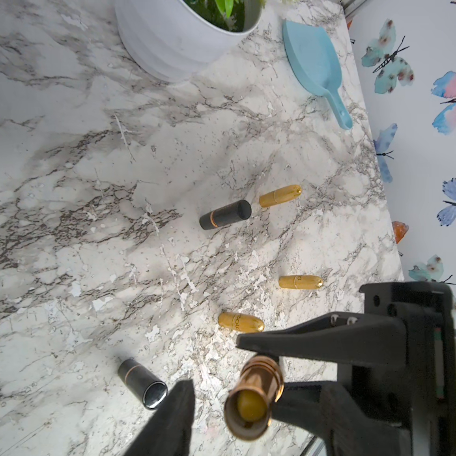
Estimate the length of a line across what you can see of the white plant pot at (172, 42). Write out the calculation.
Actual span ≈ 12.2 cm
Opposite edges: (122, 41), (240, 41)
Apparent span = 240 - 122 = 118 px
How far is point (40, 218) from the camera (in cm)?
22.9
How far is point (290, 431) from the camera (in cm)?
39.2
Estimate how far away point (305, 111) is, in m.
0.49
